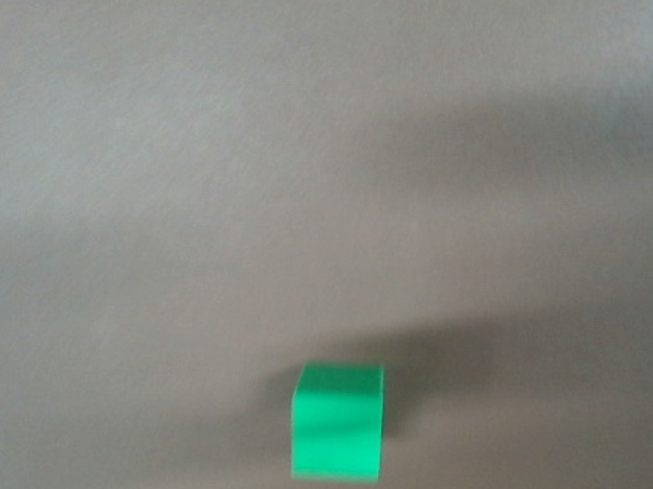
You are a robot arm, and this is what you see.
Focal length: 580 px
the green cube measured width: 3.4 centimeters
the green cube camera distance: 21.3 centimeters
